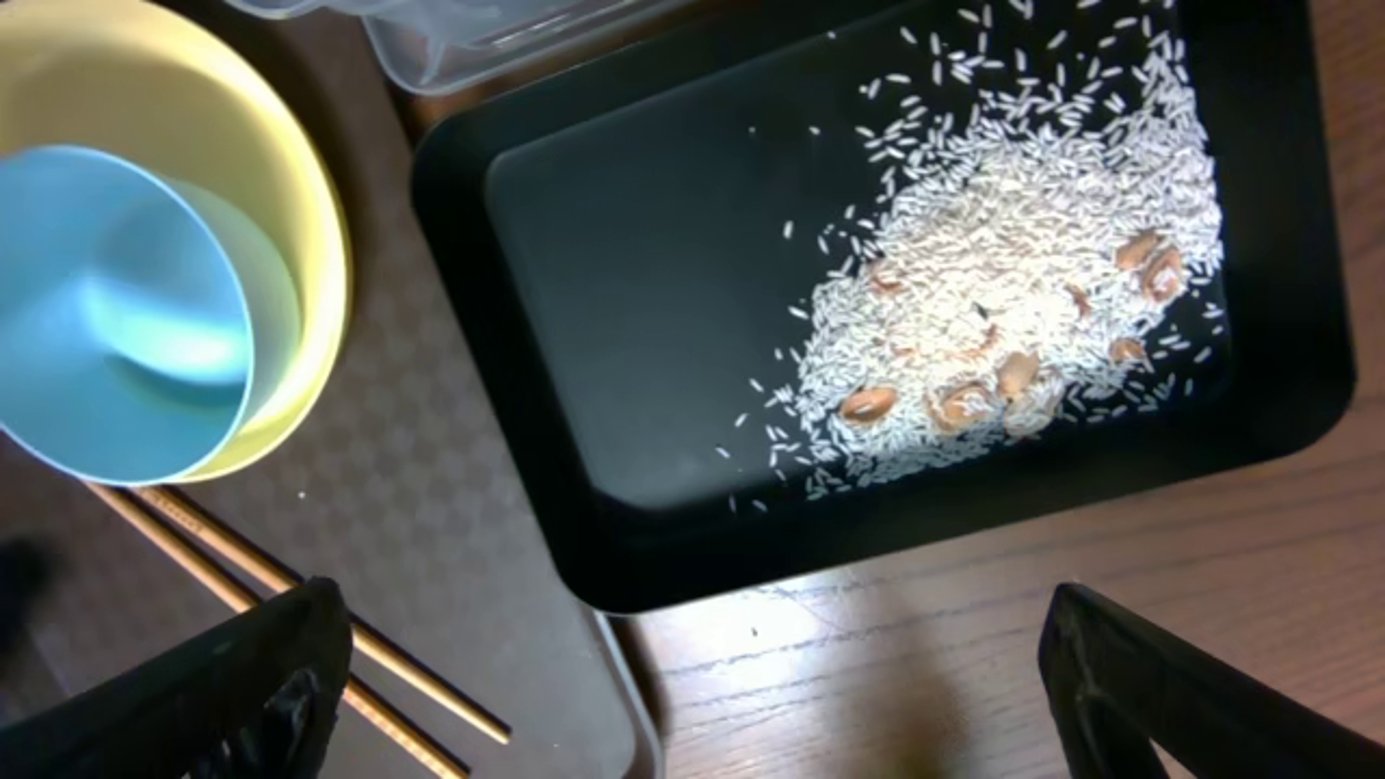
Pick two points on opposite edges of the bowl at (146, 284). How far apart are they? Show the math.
Actual size: about 12.0 cm
Opposite edges: (149, 172), (149, 483)
Size in the image = 483 - 172 = 311 px
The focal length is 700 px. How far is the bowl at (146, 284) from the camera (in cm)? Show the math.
Depth = focal length * actual size / size in the image = 700 * 12.0 / 311 = 27.0 cm
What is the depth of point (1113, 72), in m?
0.24
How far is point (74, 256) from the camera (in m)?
0.28
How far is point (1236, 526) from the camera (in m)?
0.27
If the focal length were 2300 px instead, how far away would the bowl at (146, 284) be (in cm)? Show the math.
Depth = focal length * actual size / size in the image = 2300 * 12.0 / 311 = 88.7 cm
